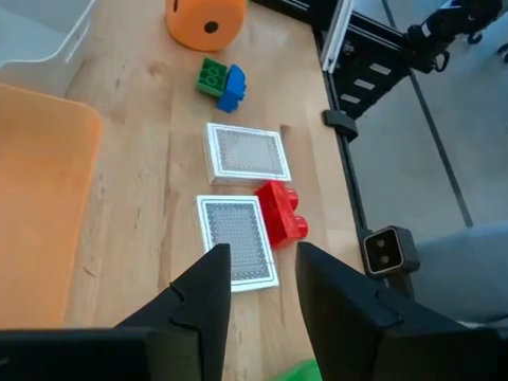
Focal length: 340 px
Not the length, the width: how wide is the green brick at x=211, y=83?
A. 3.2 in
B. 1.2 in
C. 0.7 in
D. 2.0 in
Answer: B
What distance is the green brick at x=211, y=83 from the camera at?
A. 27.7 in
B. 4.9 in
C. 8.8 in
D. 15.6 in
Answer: D
